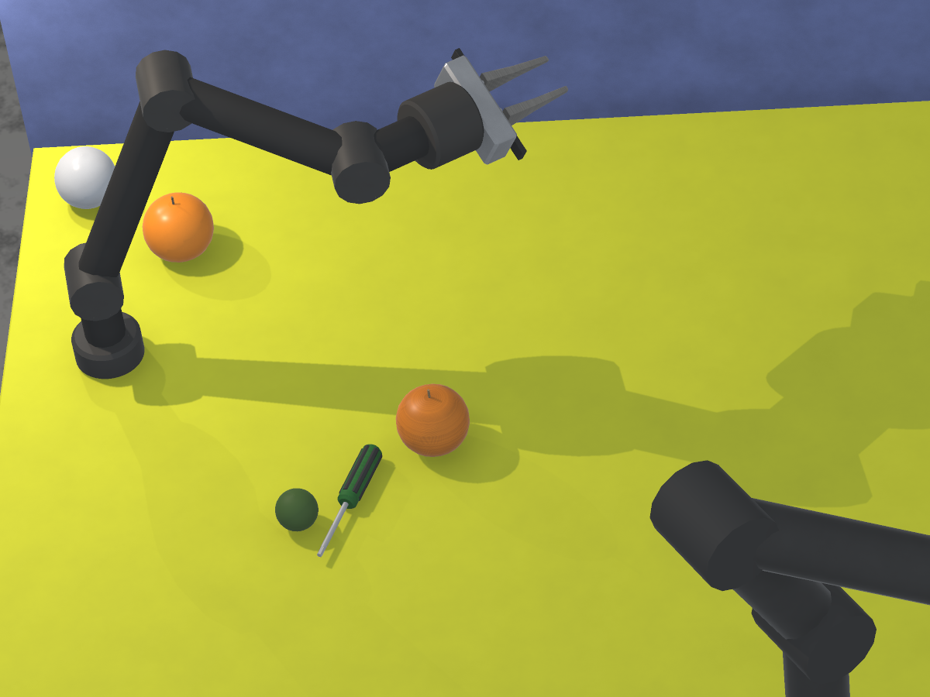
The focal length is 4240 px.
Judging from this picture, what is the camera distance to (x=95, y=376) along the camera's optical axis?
4364mm

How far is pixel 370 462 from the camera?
422.6 centimetres

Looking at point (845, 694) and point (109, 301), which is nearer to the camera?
point (845, 694)

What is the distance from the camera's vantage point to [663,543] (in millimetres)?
4143

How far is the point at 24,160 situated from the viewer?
5.789 meters

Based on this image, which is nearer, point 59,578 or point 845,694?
point 845,694

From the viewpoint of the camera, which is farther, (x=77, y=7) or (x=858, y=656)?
(x=77, y=7)

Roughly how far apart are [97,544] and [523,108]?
23.80 inches

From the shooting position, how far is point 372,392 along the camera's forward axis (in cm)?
432.0

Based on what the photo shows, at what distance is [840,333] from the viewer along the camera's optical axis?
14.157ft

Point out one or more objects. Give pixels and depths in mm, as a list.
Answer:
- ball (296, 509): 4168 mm

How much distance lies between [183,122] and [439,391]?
371 millimetres

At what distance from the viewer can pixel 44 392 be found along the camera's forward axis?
4.364 meters

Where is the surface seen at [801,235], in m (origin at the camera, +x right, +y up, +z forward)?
(0.350, 0.118, 4.418)

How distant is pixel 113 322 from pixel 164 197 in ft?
0.605

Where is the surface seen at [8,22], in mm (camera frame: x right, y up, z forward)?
(-486, 347, 4524)

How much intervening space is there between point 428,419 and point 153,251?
1.385 ft

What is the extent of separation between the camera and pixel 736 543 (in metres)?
3.589
